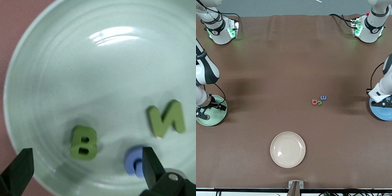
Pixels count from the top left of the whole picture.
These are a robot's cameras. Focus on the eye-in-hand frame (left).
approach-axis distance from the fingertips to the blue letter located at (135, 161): 0.011 m
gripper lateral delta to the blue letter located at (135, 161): right: 0.045 m
